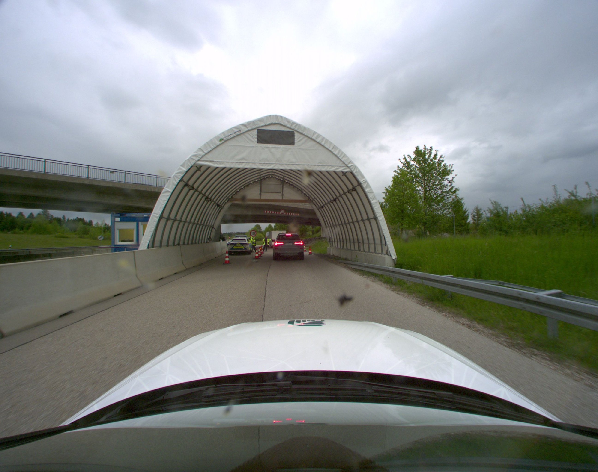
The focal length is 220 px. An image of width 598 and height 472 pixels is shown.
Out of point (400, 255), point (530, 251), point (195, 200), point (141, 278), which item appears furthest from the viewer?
point (195, 200)

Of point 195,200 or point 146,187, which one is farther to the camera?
point 146,187

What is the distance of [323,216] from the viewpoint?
65.0ft

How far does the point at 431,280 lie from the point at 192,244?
13.7 meters

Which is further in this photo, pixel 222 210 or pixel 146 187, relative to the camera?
pixel 146 187

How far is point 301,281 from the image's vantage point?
7.50 m

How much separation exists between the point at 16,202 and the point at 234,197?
22530 millimetres

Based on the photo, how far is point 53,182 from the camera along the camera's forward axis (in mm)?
18723

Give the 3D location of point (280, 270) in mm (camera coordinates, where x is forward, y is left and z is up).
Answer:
(9926, 985, -1569)

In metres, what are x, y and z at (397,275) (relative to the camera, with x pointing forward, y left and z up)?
(6.83, -2.88, -1.24)

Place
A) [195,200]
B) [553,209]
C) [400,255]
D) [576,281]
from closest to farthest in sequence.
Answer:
[576,281], [400,255], [195,200], [553,209]

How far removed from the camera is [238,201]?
19.0 m

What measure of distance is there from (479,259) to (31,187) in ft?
102

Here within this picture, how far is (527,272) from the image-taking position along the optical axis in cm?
556

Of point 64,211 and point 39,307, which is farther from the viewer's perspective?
point 64,211

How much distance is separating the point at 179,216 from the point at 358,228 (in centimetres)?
987

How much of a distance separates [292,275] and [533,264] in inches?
272

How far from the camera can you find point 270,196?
64.0 feet

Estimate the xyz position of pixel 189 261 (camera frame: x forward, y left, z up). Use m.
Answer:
(11.46, 5.84, -1.33)

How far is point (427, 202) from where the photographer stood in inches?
927

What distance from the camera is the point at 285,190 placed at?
19.7 meters

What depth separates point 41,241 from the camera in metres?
56.7

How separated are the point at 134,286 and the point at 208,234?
37.8 feet
